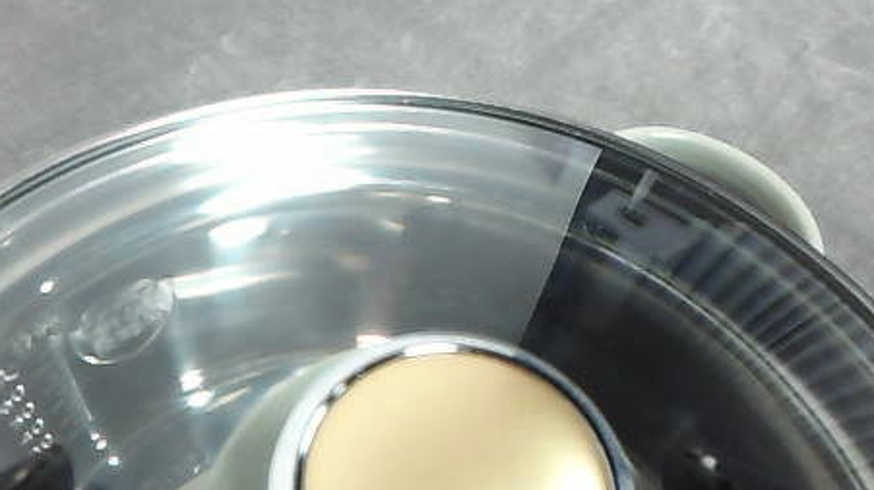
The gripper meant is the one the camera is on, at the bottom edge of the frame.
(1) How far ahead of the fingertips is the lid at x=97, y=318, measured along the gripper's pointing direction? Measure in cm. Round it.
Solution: Around 7 cm to go.
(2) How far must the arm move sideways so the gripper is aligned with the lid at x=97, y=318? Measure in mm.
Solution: 63 mm to the left, approximately.
